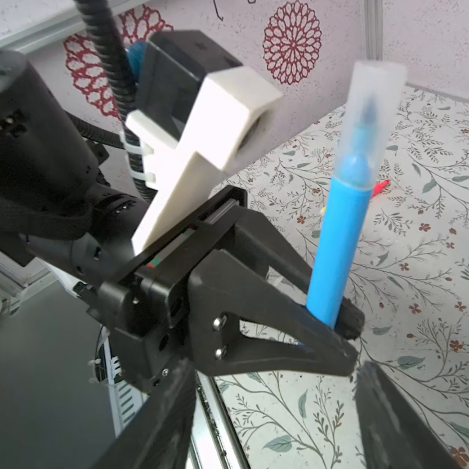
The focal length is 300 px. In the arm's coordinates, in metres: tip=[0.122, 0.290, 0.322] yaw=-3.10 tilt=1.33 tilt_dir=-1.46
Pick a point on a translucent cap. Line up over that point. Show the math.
Translucent cap: at (375, 103)
Spot straight below the gripper: below the picture
Error right in the picture ≈ 0.047 m
Error up in the picture ≈ 0.045 m
Picture right, in the arm's axes = (cos(yaw), sin(yaw)) = (cos(-3.10), sin(-3.10)) = (-0.999, -0.042)
Picture up, in the arm's axes = (-sin(yaw), cos(yaw)) = (0.042, -0.999)
Move = error right × picture right + error up × picture up = 0.047 × (-0.999, -0.042) + 0.045 × (0.042, -0.999) = (-0.045, -0.047) m
Target = tip + move = (0.122, 0.290) + (-0.045, -0.047) = (0.077, 0.243) m
Length of the move = √((-0.045)² + (-0.047)²) = 0.065 m
Already lined up (within 0.02 m)? 0.065 ≥ 0.02, so no
